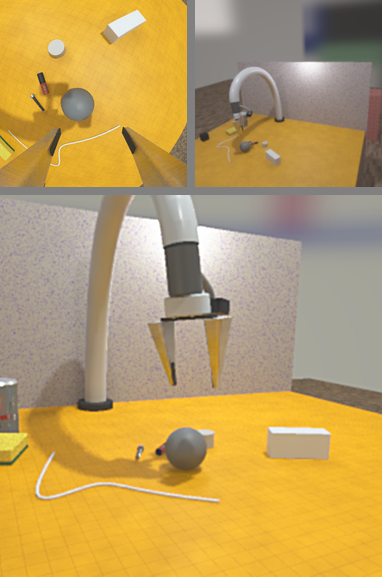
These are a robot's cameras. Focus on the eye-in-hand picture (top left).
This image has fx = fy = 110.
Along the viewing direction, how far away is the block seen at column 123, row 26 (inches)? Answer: 7.3 in
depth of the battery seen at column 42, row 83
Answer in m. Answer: 0.211 m
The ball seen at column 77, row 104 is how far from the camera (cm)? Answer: 17.5 cm
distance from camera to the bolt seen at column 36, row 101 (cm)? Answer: 21.9 cm
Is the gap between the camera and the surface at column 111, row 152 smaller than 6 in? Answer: No
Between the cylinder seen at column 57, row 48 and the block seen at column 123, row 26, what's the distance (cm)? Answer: 14.8 cm
